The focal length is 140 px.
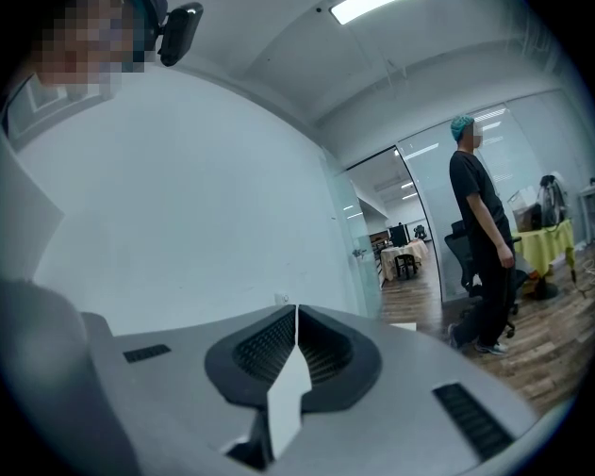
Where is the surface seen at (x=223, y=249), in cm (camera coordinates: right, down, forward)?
(-31.5, 4.8, 56.1)

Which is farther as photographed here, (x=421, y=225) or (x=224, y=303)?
(x=421, y=225)

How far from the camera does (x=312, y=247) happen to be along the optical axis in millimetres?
1021

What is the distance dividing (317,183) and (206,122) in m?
1.067

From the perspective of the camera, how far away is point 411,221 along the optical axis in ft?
11.704

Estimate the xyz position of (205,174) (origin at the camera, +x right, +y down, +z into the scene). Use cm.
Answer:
(-43.5, -29.6, 56.7)

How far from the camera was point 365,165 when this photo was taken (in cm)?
314.4

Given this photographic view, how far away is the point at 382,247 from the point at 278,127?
3962mm

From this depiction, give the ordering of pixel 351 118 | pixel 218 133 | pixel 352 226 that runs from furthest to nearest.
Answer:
pixel 351 118, pixel 352 226, pixel 218 133

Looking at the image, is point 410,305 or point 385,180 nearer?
point 410,305

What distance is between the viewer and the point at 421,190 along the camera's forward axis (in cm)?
144.1

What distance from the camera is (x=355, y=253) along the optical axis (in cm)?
132.2

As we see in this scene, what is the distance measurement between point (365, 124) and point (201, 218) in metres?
2.530

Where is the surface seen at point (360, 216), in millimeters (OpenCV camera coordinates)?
(881, -302, 1875)

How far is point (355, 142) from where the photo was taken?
1.884 metres

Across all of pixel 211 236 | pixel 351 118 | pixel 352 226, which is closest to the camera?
pixel 211 236

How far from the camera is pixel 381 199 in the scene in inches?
147.70

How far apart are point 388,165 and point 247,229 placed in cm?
402.8

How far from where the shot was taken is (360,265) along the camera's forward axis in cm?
136.4

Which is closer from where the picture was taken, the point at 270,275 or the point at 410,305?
the point at 270,275

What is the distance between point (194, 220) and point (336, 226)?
121.5cm

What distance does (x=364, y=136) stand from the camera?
1.782 m

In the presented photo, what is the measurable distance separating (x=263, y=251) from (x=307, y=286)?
378 millimetres
